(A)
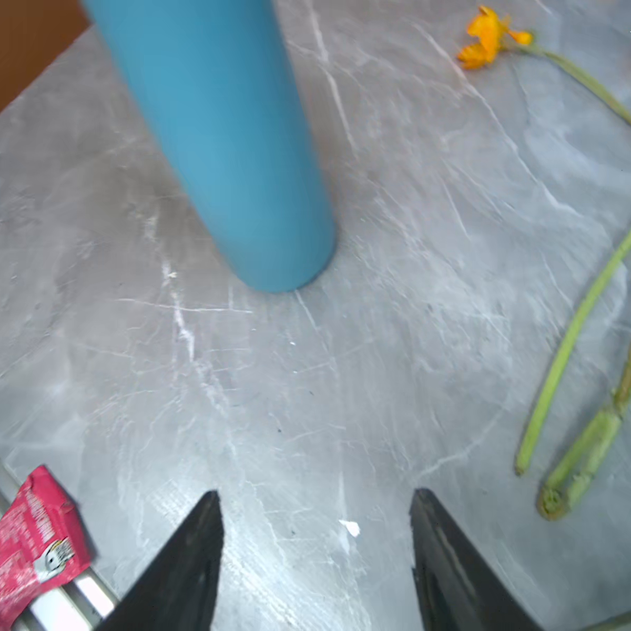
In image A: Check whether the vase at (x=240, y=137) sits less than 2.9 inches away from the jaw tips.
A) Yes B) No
B) No
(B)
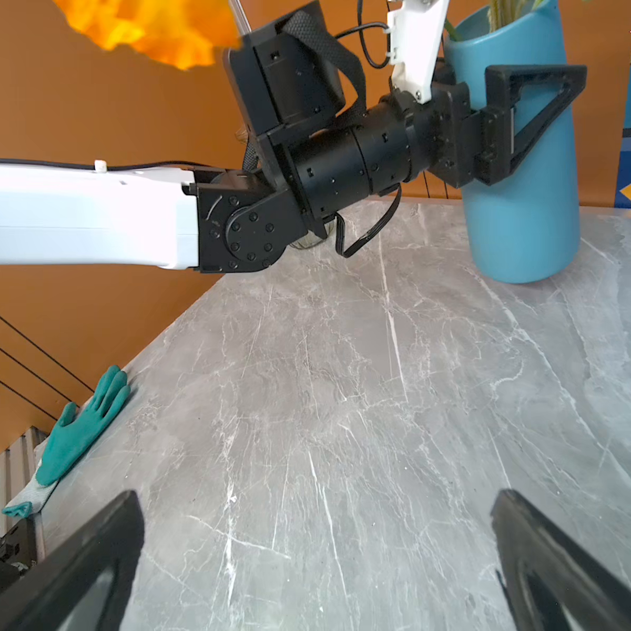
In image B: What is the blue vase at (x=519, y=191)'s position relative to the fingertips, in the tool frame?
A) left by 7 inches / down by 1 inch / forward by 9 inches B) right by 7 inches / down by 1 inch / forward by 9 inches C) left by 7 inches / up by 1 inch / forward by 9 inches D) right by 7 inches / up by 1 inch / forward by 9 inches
D) right by 7 inches / up by 1 inch / forward by 9 inches
